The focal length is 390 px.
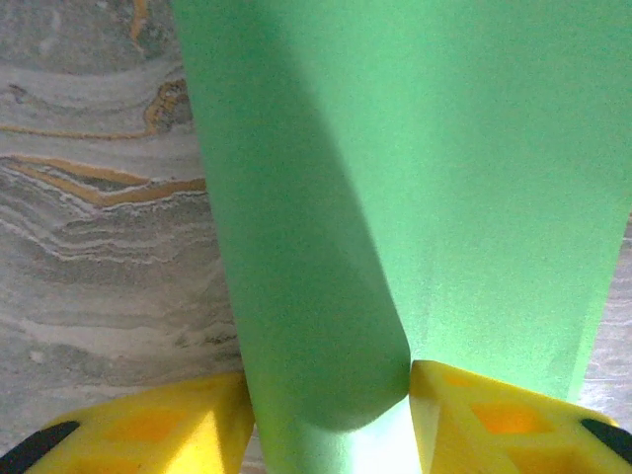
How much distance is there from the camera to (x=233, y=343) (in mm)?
84

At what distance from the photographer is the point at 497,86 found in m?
0.070

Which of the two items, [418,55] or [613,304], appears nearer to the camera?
[418,55]

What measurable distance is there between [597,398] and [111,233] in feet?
0.460

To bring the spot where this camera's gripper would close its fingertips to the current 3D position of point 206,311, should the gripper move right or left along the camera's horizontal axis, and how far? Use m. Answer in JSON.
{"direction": "left", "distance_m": 0.025}

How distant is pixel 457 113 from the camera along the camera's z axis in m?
0.071

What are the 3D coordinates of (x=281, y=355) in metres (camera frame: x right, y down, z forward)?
(-0.008, 0.024, 0.079)

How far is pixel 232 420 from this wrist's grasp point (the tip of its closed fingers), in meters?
0.023

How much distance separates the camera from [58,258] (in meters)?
0.070

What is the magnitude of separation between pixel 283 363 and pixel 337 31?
0.062 meters

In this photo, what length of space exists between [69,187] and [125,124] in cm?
1.5

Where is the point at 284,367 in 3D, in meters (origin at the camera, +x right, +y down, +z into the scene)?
(-0.007, 0.027, 0.080)

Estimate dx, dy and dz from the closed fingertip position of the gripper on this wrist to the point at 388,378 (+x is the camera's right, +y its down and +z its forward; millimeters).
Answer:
(14, -3, -6)

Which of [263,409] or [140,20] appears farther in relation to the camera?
[263,409]

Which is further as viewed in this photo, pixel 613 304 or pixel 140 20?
pixel 613 304

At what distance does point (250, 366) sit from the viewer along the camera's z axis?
0.271 feet

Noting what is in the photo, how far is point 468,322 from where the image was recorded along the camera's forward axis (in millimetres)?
89

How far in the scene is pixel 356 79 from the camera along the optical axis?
6.5cm

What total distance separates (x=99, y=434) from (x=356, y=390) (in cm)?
5.0

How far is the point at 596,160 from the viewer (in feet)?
0.263

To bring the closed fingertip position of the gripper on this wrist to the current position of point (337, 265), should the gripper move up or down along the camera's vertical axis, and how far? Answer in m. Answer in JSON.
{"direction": "up", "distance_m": 0.030}

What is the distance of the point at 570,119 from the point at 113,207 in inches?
3.46

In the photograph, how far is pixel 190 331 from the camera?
0.265 ft

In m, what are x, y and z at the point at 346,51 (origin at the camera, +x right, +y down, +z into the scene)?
(0.004, -0.030, 0.063)
